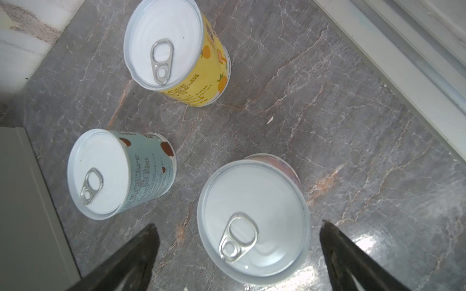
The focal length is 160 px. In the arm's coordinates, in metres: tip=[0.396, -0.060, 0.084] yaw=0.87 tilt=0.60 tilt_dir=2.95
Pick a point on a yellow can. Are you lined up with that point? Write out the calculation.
Yellow can: pixel (177, 58)
Spot straight below the gripper: (245, 222)
Gap right in the picture ≈ -0.053 m
Gap up in the picture ≈ 0.111 m
Picture right, in the arm's axes = (cos(yaw), sin(yaw)) = (cos(0.87), sin(0.87)) = (0.645, 0.764)
Picture up, in the arm's axes = (-sin(yaw), cos(yaw)) = (-0.764, 0.645)
Move = gap right × picture right + gap up × picture up = -0.053 × (0.645, 0.764) + 0.111 × (-0.764, 0.645) = (-0.119, 0.031) m
Goal = tip + move = (0.396, -0.060) + (-0.119, 0.031) = (0.277, -0.029) m
Length of the move = √((-0.119)² + 0.031²) = 0.123 m
Lined up (within 0.02 m)? 0.123 ≥ 0.02, so no
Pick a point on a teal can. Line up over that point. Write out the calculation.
Teal can: pixel (122, 166)
Spot straight below the gripper: (245, 222)
Gap right in the picture ≈ -0.107 m
Gap up in the picture ≈ 0.031 m
Picture right, in the arm's axes = (cos(yaw), sin(yaw)) = (cos(0.87), sin(0.87)) = (0.645, 0.764)
Picture up, in the arm's axes = (-sin(yaw), cos(yaw)) = (-0.764, 0.645)
Move = gap right × picture right + gap up × picture up = -0.107 × (0.645, 0.764) + 0.031 × (-0.764, 0.645) = (-0.093, -0.062) m
Goal = tip + move = (0.396, -0.060) + (-0.093, -0.062) = (0.303, -0.122) m
Length of the move = √((-0.093)² + (-0.062)²) = 0.112 m
Lined up before the move (within 0.02 m)? 0.112 ≥ 0.02, so no
